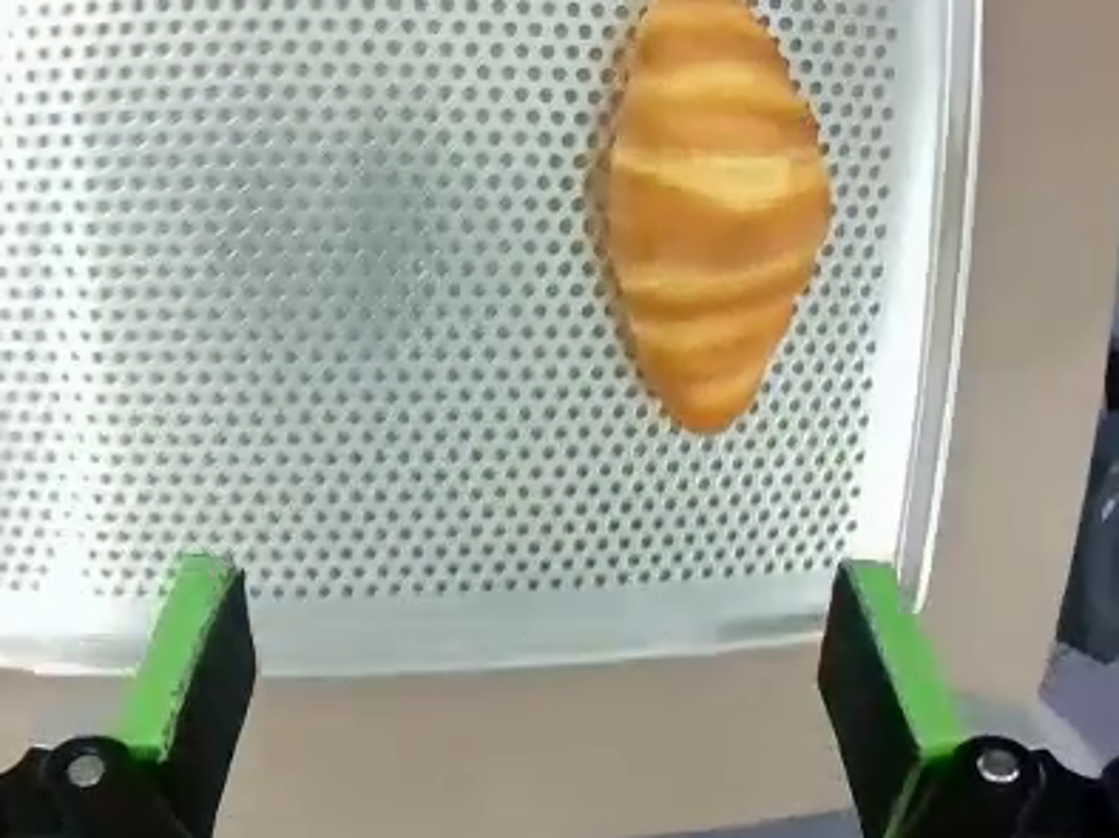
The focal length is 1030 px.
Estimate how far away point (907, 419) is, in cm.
36.6
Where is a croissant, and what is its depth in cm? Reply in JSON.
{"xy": [708, 197], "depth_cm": 28.9}
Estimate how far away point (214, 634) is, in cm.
11.9
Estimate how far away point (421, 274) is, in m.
0.329
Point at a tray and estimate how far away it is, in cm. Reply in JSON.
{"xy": [197, 160], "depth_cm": 31.4}
